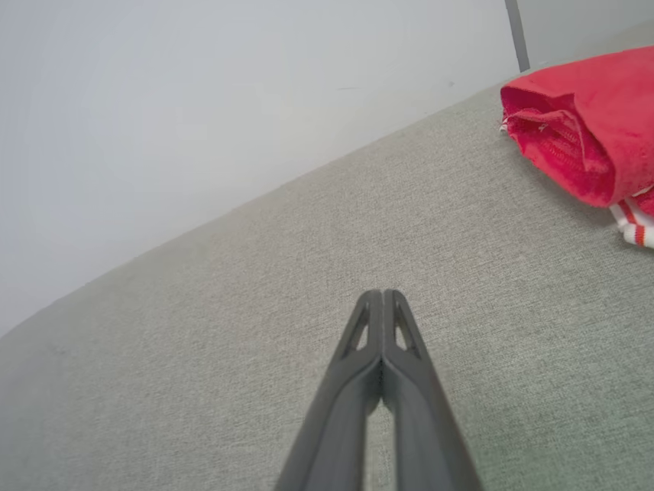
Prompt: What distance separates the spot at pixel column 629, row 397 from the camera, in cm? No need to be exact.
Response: Close to 13 centimetres.

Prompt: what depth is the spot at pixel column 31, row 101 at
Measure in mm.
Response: About 606 millimetres from the camera.

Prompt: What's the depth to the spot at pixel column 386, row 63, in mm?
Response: The camera is 538 millimetres from the spot at pixel column 386, row 63.

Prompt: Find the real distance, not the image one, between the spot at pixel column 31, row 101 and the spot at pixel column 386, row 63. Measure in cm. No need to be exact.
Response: Roughly 53 centimetres.

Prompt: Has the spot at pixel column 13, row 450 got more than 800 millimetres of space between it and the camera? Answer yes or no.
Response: no

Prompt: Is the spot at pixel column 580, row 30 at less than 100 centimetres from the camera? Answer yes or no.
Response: yes

